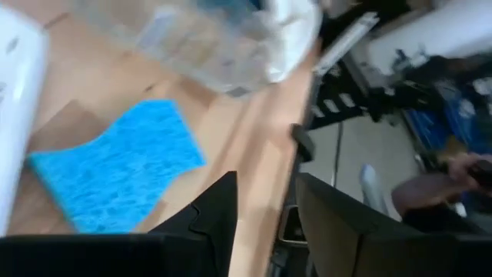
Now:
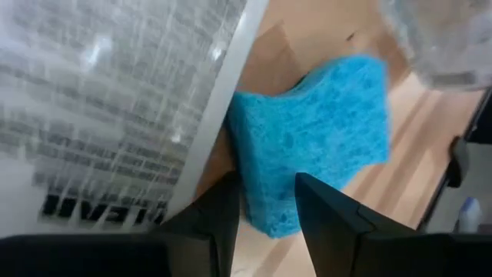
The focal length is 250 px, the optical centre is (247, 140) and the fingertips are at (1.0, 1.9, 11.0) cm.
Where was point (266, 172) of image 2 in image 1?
[72, 199]
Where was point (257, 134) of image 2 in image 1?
[53, 177]
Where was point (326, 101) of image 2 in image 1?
[120, 139]
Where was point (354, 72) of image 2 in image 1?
[142, 113]
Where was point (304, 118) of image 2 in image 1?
[100, 156]
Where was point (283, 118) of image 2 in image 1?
[77, 160]
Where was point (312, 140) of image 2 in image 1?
[114, 168]
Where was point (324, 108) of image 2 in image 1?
[119, 144]
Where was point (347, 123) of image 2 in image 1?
[148, 148]
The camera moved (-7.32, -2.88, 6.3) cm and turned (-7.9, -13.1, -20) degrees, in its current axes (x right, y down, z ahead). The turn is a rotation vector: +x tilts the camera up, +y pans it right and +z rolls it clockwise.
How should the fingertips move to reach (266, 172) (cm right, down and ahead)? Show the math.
In image 1: (72, 199)
Lens distortion: small
Corrected for the turn = (72, 199) rotated by (7.9, 13.1, 20) degrees = (144, 113)
Parallax in x = 144 - 266 = -122 px
Pixels from centre = 144 - 247 = -103 px
Depth = (focal length * move right - pixels from centre * move ahead) / parallax = (250 * (-7.32) - (-103) * 6.3) / (-122) = (-1830 - (-648.9)) / (-122) = -1181.1 / (-122) = 9.7 cm
Right of the camera = (x - centre x) * depth / focal length = (266 - 247) * 9.7 / 250 = 0.7 cm
Down from the camera = (y - centre y) * depth / focal length = (172 - 140) * 9.7 / 250 = 1.2 cm
From the fingertips = (right, down, depth) - fingertips = (0.7, 1.2, 9.7) - (1.0, 1.9, 11.0) = (-0.3, -0.7, -1.3) cm
Between the fingers? maybe
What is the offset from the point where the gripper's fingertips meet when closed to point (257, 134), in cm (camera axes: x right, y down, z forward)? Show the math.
In image 1: (53, 177)
Lens distortion: small
Corrected for the turn = (53, 177) rotated by (7.9, 13.1, 20) degrees = (135, 90)
Parallax in x = 135 - 257 = -122 px
Pixels from centre = 135 - 247 = -112 px
Depth = (focal length * move right - pixels from centre * move ahead) / parallax = (250 * (-7.32) - (-112) * 6.3) / (-122) = (-1830 - (-705.6)) / (-122) = -1124.4 / (-122) = 9.2 cm
Right of the camera = (x - centre x) * depth / focal length = (257 - 247) * 9.2 / 250 = 0.4 cm
Down from the camera = (y - centre y) * depth / focal length = (134 - 140) * 9.2 / 250 = -0.2 cm
From the fingertips = (right, down, depth) - fingertips = (0.4, -0.2, 9.2) - (1.0, 1.9, 11.0) = (-0.6, -2.1, -1.8) cm
Between the fingers? no
